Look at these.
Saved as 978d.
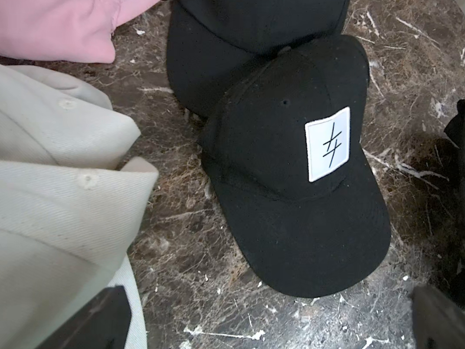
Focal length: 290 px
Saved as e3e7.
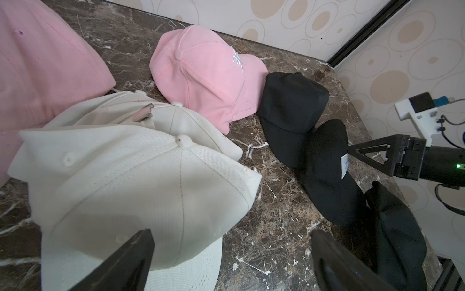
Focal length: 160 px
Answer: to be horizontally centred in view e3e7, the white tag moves left.
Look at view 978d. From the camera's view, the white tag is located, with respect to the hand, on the right.
